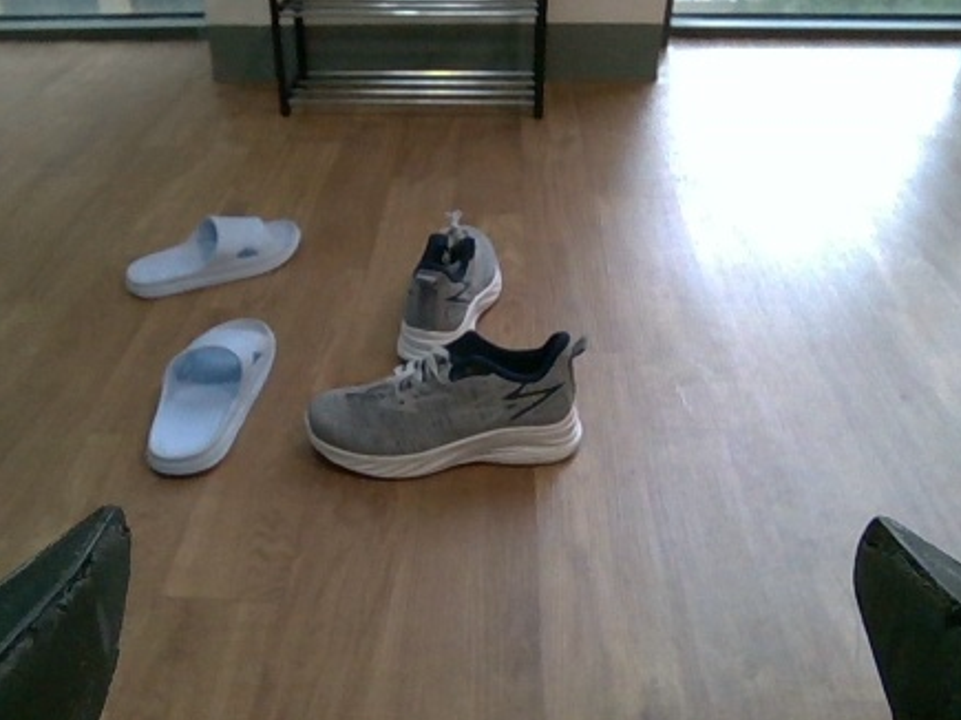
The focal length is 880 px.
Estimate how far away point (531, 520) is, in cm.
77.3
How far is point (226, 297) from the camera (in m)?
1.103
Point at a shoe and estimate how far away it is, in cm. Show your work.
Location: (478, 403)
Opposite edges: (309, 418), (572, 391)
Span in pixels = √((572 − 309)² + (418 − 391)²) = 264 px
Actual span ≈ 25.1 cm
Distance from the camera = focal length × actual span ÷ span in pixels = 880 × 25.1 ÷ 264 = 83.7 cm
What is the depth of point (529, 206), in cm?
131.8
